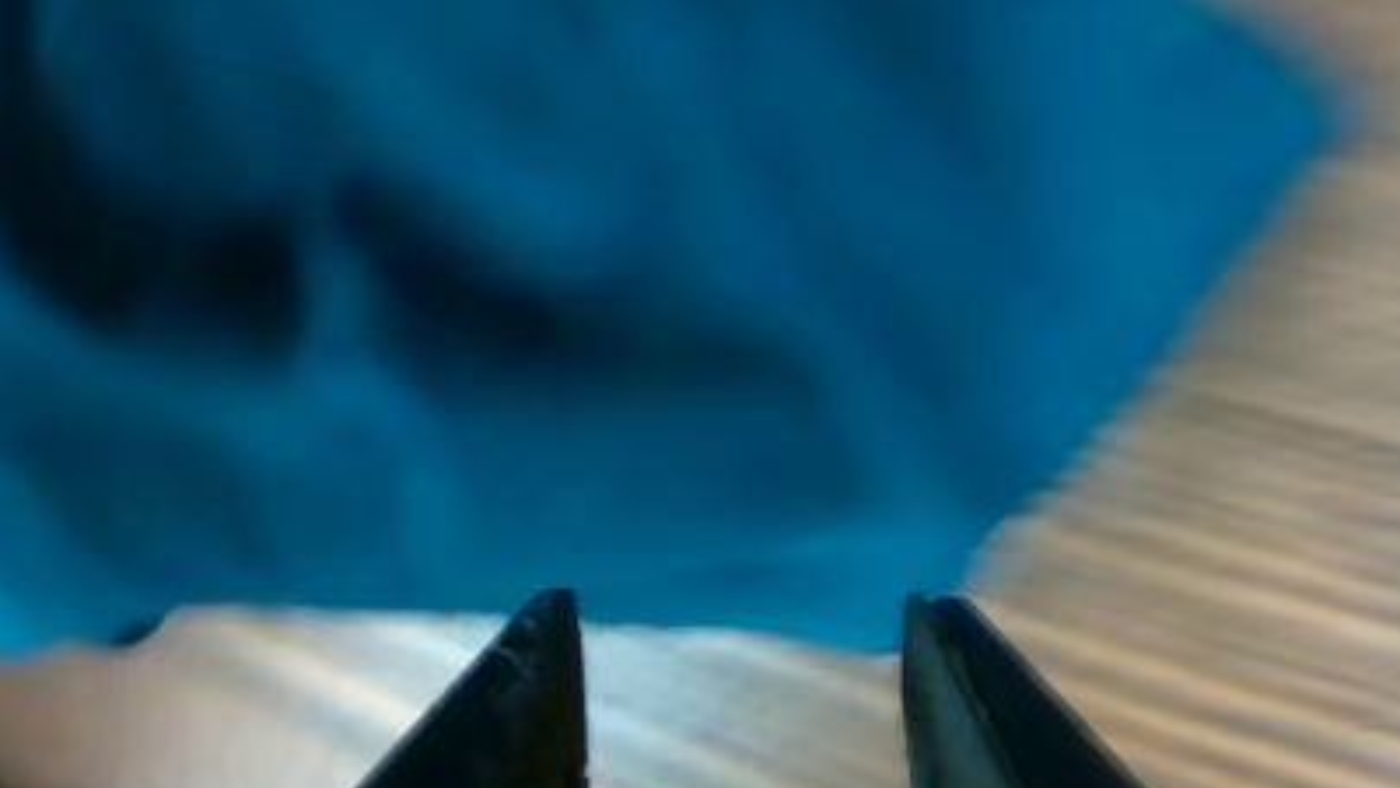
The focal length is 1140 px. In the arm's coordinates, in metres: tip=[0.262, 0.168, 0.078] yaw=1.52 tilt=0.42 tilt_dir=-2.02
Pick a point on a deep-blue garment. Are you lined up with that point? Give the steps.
Deep-blue garment: at (537, 148)
Where the gripper would land: (982, 331)
Offset right in the picture ≈ -0.070 m
Offset up in the picture ≈ 0.022 m
Picture right, in the arm's axes = (cos(yaw), sin(yaw)) = (cos(1.52), sin(1.52)) = (0.051, 0.999)
Picture up, in the arm's axes = (-sin(yaw), cos(yaw)) = (-0.999, 0.051)
Move = offset right × picture right + offset up × picture up = -0.070 × (0.051, 0.999) + 0.022 × (-0.999, 0.051) = (-0.026, -0.069) m
Target = tip + move = (0.262, 0.168) + (-0.026, -0.069) = (0.236, 0.099) m
Distance to move = √((-0.026)² + (-0.069)²) = 0.074 m
Lined up (within 0.02 m)? 0.074 ≥ 0.02, so no
